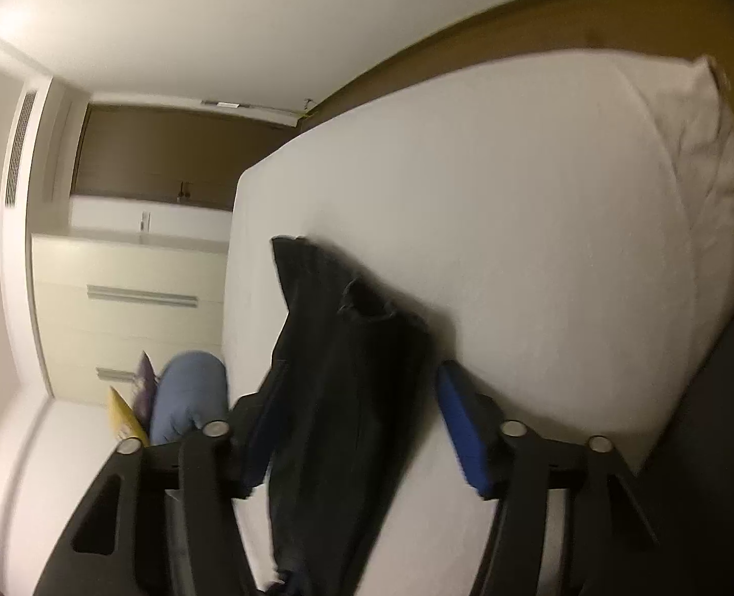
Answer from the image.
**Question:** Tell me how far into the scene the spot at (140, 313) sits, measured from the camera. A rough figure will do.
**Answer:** 212cm or so.

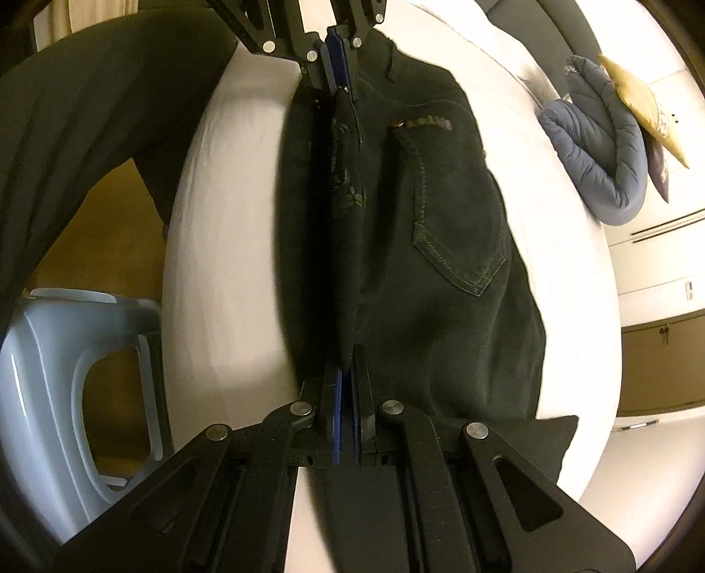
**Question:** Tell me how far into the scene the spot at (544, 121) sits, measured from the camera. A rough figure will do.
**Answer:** 65cm or so.

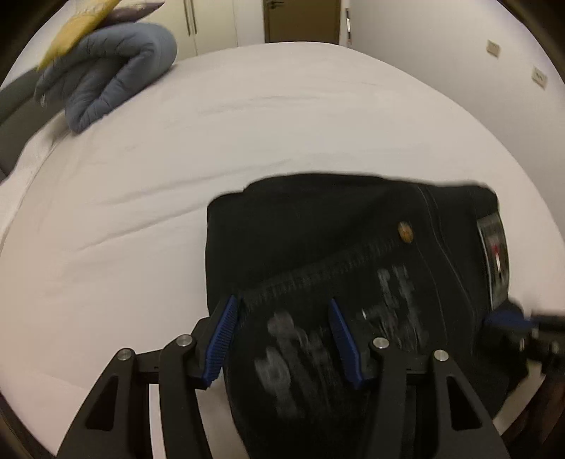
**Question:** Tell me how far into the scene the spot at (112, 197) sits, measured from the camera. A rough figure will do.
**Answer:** 23cm or so.

